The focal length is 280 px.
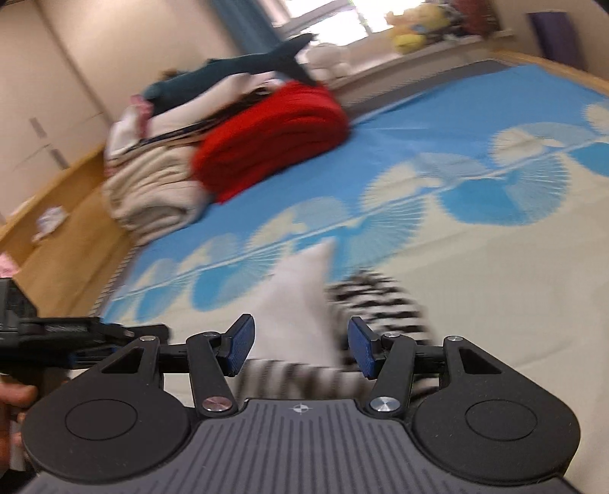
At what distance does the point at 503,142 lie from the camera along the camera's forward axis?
1.516ft

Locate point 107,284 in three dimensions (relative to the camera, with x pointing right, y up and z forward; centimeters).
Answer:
(-95.6, -13.4, 115.9)

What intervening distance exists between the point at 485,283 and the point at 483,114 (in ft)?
1.864

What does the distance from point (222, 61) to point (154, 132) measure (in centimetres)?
41.8

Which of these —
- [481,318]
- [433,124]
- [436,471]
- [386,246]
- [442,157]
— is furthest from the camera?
[433,124]

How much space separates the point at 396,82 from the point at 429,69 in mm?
187

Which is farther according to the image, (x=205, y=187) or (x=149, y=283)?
(x=205, y=187)

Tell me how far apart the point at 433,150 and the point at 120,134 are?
49.27 inches

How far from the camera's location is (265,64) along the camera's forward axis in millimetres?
901

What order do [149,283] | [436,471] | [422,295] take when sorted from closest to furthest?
1. [436,471]
2. [422,295]
3. [149,283]

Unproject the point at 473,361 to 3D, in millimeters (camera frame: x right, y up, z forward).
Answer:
(55, -34, 75)

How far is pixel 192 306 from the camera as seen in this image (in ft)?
2.086

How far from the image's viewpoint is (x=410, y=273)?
379 mm

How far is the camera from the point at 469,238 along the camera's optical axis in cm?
36.1

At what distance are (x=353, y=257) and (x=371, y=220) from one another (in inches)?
3.77

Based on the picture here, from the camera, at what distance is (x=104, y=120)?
133.8cm

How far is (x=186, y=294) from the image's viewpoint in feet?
2.287

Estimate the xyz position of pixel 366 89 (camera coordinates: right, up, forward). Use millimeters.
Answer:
(303, 788, 1152)

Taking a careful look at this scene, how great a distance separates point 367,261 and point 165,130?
3.365ft

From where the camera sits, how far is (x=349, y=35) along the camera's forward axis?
64.05 inches

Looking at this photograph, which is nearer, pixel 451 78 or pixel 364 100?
pixel 451 78

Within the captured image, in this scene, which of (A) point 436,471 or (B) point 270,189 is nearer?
(A) point 436,471

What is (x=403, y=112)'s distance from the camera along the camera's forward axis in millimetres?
844
